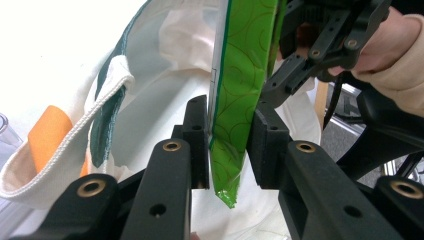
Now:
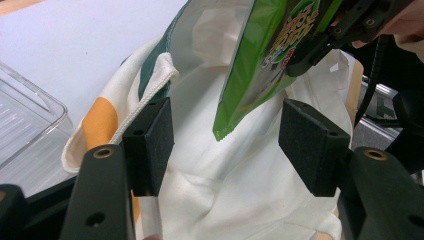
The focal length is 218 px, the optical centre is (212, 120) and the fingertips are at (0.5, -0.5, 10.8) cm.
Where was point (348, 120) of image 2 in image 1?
[316, 121]
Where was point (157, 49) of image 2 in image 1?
[114, 52]
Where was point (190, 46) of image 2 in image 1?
[157, 48]
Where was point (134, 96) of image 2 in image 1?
[91, 103]
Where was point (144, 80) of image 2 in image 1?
[99, 86]
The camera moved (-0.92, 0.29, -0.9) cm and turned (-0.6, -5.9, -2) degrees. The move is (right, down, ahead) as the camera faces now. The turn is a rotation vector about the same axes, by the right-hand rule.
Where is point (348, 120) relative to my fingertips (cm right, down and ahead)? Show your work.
In image 1: (316, 121)
Lens distortion: small
Corrected for the turn = (316, 121) rotated by (0.6, 5.9, 2) degrees = (345, 123)
Parallax in x = 345 - 348 = -3 px, too small to triangulate
Estimated depth ~ 23.4 cm
Right of the camera ~ 14.8 cm
Down from the camera ~ 0.0 cm
Offset = (right, down, depth) - fingertips = (14.8, 0.0, 23.4) - (0.5, -0.5, 10.8) = (14.3, 0.5, 12.6) cm
If I closed now, would that point be between the fingertips? no
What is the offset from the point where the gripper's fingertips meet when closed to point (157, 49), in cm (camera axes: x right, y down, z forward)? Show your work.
In image 1: (114, 52)
Lens distortion: small
Corrected for the turn = (114, 52) rotated by (0.6, 5.9, 2) degrees = (142, 49)
Parallax in x = 142 - 157 = -15 px
Pixels from centre = 142 - 212 = -70 px
Depth = (focal length * move right - pixels from centre * move ahead) / parallax = (218 * (-0.92) - (-70) * (-0.9)) / (-15) = (-200.56 - 63) / (-15) = -263.56 / (-15) = 17.6 cm
Right of the camera = (x - centre x) * depth / focal length = (157 - 212) * 17.6 / 218 = -4.4 cm
Down from the camera = (y - centre y) * depth / focal length = (49 - 120) * 17.6 / 218 = -5.7 cm
Offset = (right, down, depth) - fingertips = (-4.4, -5.7, 17.6) - (0.5, -0.5, 10.8) = (-4.9, -5.2, 6.8) cm
If I closed now, would that point be between the fingertips? no
